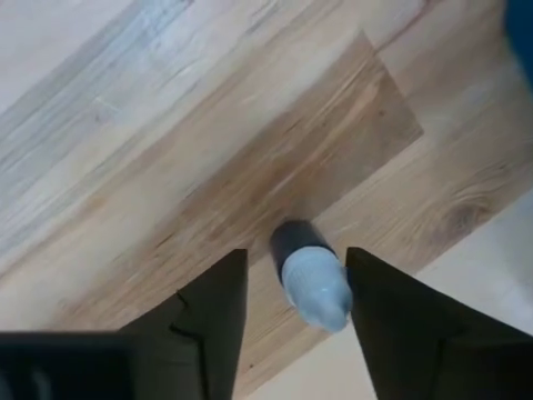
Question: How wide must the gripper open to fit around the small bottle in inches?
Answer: 0.7 in.

